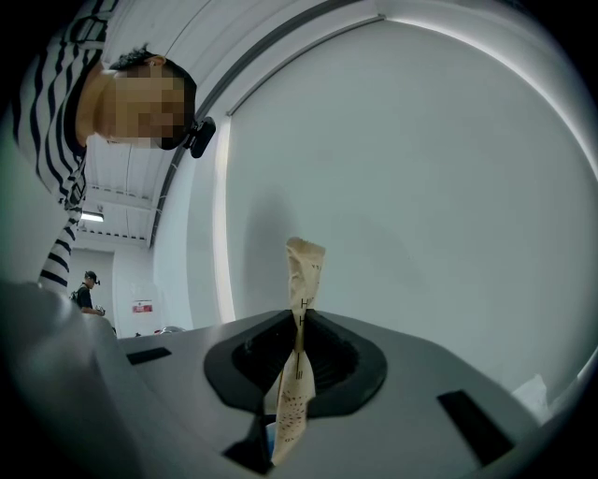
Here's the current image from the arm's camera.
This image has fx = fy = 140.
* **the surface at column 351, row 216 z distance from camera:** 29.7 centimeters.
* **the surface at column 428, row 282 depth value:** 19.9 centimeters.
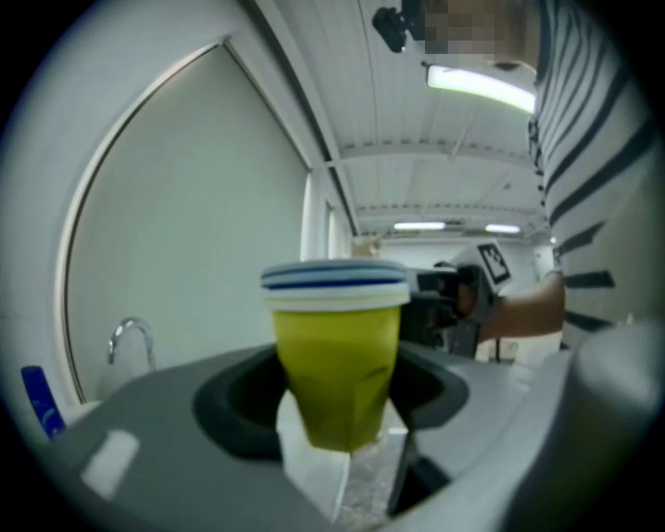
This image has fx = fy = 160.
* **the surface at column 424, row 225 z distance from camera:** 321.6 centimeters.
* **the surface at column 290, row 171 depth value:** 130.4 centimeters.
